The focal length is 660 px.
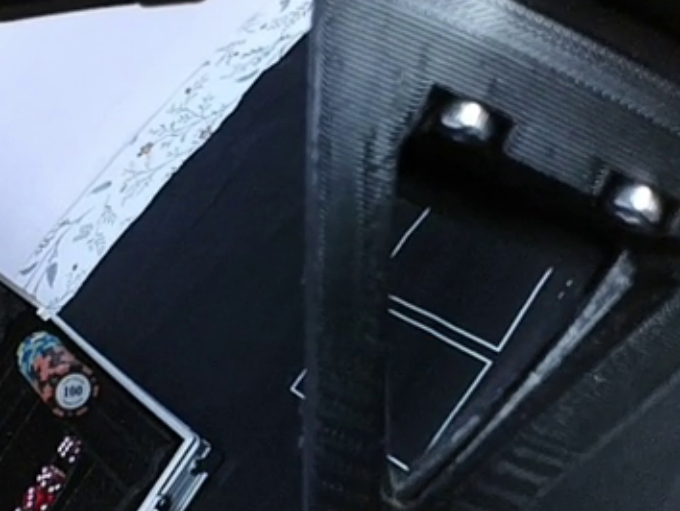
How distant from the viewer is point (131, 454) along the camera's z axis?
37.5 cm

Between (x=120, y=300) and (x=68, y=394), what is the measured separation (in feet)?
0.32

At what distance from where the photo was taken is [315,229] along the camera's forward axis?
67 mm

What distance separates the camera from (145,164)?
1.955ft

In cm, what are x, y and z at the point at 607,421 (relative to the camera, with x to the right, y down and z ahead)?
(3.1, 1.9, 7.0)

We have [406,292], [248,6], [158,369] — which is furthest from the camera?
[248,6]

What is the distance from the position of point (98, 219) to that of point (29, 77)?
150 millimetres

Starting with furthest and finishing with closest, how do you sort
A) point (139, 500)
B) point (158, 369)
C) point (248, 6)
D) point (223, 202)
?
point (248, 6) → point (223, 202) → point (158, 369) → point (139, 500)

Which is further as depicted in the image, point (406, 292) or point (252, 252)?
point (252, 252)

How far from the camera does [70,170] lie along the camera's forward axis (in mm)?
606

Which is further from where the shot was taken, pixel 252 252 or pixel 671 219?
pixel 252 252

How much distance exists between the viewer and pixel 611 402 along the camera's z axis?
69mm

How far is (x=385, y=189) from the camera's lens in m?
0.06

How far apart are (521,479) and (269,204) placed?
41.5cm

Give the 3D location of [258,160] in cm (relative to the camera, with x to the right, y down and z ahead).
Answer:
(-6.5, -7.5, 51.5)

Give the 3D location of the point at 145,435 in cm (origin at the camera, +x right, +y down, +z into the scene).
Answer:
(-11.8, 10.7, 37.3)

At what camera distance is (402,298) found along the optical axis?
37.6cm

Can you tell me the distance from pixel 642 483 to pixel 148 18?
0.58m

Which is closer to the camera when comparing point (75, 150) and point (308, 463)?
point (308, 463)

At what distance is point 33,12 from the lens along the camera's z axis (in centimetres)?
10.7

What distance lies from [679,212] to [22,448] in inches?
18.66

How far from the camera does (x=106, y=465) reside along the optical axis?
38.4 cm

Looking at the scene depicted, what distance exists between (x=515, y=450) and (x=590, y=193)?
0.03 meters
